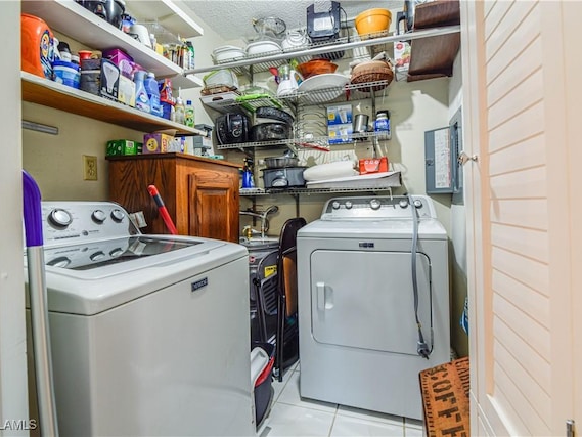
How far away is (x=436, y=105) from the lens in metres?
2.41

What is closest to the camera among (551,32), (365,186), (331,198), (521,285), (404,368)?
(551,32)

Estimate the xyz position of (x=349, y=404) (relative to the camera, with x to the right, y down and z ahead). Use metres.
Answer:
(0.35, 1.11, 1.82)

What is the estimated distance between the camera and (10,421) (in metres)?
0.50

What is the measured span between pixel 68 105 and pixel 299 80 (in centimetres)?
165

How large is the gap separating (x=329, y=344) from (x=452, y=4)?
1959 millimetres

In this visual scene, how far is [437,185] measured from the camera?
92.0 inches

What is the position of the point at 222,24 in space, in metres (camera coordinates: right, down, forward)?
(-0.59, -1.67, 2.63)

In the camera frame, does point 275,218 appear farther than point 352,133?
Yes

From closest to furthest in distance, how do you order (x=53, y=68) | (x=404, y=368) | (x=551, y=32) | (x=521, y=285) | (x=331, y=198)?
1. (x=551, y=32)
2. (x=521, y=285)
3. (x=53, y=68)
4. (x=404, y=368)
5. (x=331, y=198)

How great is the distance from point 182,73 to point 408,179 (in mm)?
1842

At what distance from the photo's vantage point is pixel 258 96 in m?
2.37

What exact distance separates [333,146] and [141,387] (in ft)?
7.74

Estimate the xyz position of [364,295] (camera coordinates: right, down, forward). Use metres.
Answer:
(0.42, 0.44, 1.74)

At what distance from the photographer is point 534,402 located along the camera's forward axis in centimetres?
53

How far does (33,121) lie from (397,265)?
1.88m

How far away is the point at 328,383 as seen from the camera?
1.85m

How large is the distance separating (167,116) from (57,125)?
54cm

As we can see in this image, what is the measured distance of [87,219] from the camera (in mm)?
1312

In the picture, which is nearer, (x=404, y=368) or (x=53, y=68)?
(x=53, y=68)

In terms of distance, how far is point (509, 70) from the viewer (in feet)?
1.88

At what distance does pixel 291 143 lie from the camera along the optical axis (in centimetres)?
253

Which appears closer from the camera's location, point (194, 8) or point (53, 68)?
point (53, 68)
